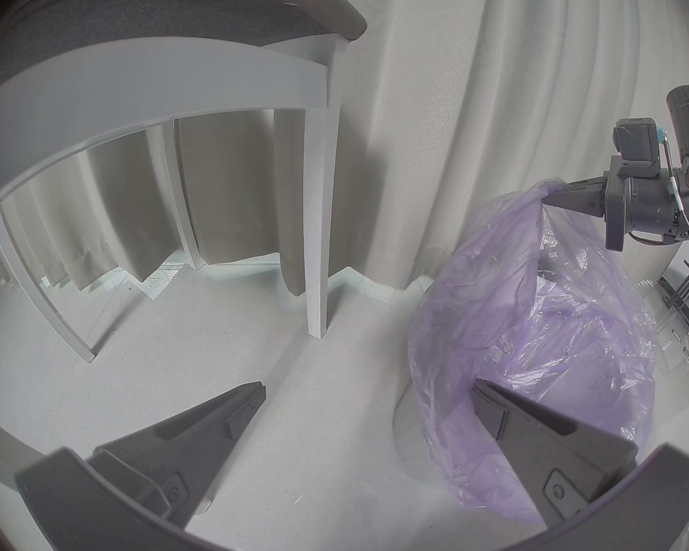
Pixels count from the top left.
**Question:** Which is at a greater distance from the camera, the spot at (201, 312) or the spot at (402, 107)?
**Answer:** the spot at (201, 312)

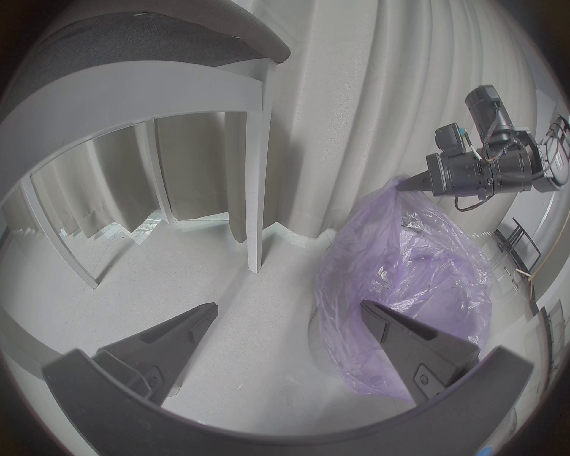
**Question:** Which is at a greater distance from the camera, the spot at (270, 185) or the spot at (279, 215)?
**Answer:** the spot at (279, 215)

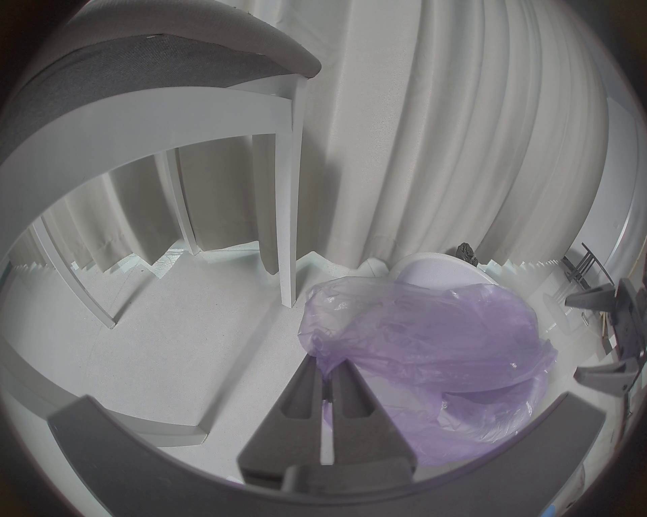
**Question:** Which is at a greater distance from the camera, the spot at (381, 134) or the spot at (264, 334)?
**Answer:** the spot at (264, 334)

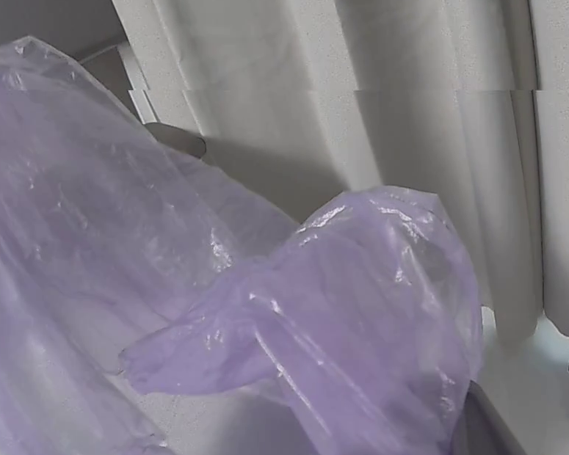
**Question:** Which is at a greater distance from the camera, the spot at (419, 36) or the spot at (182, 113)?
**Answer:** the spot at (182, 113)

